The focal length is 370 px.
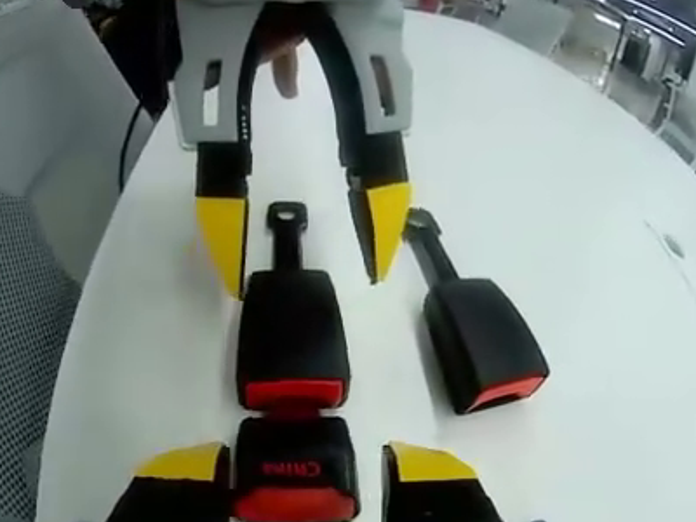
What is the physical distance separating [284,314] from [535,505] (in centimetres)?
16.6

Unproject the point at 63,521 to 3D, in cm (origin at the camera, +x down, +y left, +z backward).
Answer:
(11.8, 12.4, -9.6)

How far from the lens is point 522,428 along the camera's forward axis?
173 millimetres

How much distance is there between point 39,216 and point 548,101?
71.0 cm

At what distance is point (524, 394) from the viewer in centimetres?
17.1

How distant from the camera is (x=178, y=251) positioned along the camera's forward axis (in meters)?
0.22

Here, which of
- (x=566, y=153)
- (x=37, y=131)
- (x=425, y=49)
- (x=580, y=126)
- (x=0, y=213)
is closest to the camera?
(x=0, y=213)

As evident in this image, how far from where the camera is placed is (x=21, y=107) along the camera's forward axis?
0.526 feet

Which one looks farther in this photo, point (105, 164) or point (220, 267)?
point (105, 164)

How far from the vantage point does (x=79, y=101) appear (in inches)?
8.76

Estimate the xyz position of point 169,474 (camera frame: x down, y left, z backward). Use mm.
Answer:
(55, 44, -75)

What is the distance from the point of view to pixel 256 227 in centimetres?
24.4

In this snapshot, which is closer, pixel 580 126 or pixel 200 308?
pixel 200 308

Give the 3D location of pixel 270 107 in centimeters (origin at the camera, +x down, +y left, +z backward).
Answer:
(-17.4, 8.1, -38.0)

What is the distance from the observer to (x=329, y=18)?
0.421 feet

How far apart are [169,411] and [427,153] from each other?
0.992 feet

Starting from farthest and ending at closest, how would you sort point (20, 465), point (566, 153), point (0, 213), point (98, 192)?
point (566, 153)
point (98, 192)
point (0, 213)
point (20, 465)

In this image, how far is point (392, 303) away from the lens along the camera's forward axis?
21.9 cm

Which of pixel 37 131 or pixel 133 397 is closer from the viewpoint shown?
pixel 133 397

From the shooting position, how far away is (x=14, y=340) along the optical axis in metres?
0.14

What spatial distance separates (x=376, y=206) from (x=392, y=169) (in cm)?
1.7

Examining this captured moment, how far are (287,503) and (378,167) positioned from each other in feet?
0.45

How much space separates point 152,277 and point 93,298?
0.04m
